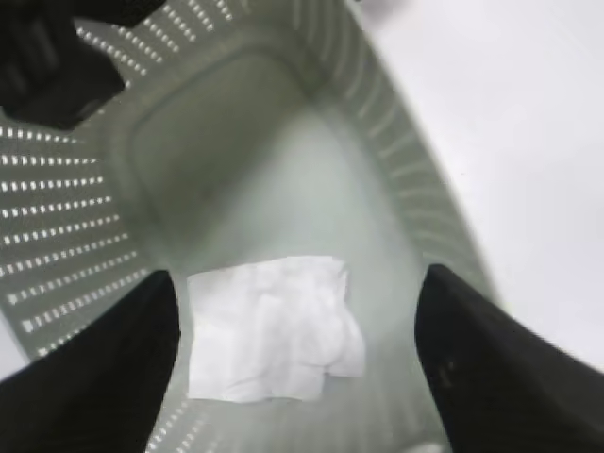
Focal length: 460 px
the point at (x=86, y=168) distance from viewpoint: 27 cm
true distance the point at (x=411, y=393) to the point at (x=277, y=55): 20 cm
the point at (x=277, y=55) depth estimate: 28 cm
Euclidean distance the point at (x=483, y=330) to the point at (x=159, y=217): 23 cm
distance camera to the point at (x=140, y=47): 25 cm
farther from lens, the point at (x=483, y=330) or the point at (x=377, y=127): The point at (x=377, y=127)
